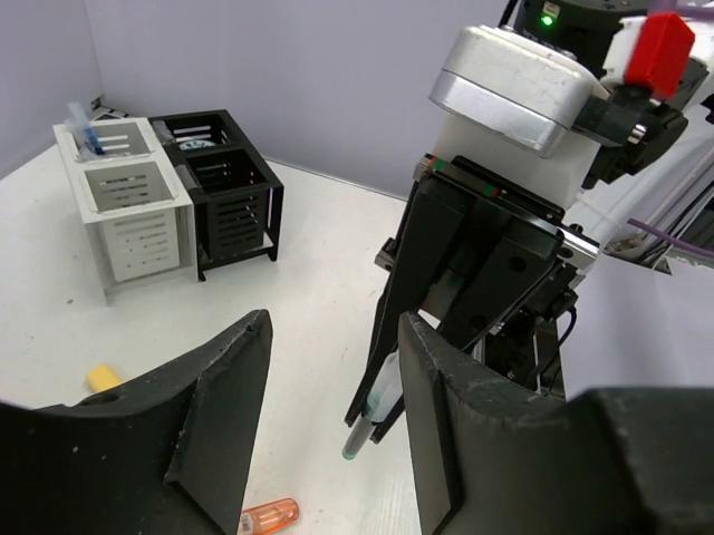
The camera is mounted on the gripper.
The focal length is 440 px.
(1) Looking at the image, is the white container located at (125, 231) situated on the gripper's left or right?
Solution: Left.
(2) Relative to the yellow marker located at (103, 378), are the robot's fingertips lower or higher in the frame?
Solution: Higher.
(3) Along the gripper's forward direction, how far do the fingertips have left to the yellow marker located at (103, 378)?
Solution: About 110 mm.
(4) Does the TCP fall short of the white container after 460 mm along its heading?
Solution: No.
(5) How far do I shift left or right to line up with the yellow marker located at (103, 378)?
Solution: Left: 243 mm.
